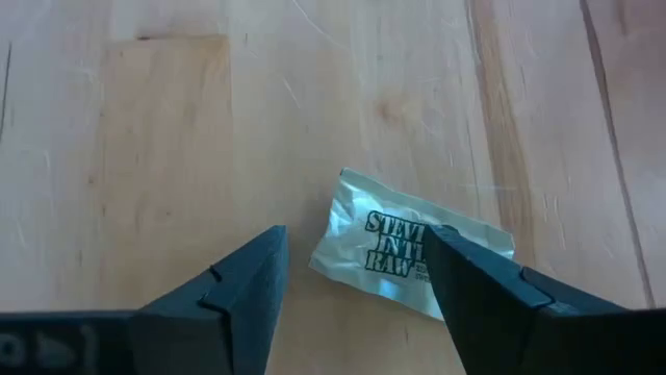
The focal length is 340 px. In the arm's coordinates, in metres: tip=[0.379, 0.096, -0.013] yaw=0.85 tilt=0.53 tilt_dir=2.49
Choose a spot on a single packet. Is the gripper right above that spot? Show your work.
Single packet: pixel (411, 253)
Going straight down, the gripper lands at: (364, 243)
Error right in the image ≈ 0.013 m
Error up in the image ≈ -0.003 m
Image right, in the arm's axes = (cos(yaw), sin(yaw)) = (cos(0.85), sin(0.85)) = (0.660, 0.751)
Image up, in the arm's axes = (-sin(yaw), cos(yaw)) = (-0.751, 0.660)
Move = error right × image right + error up × image up = 0.013 × (0.660, 0.751) + (-0.003) × (-0.751, 0.660) = (0.011, 0.008) m
New position = tip + move = (0.379, 0.096) + (0.011, 0.008) = (0.390, 0.104) m
Distance to move = √(0.011² + 0.008²) = 0.014 m
Lined up (within 0.02 m)? 0.014 < 0.02, so yes
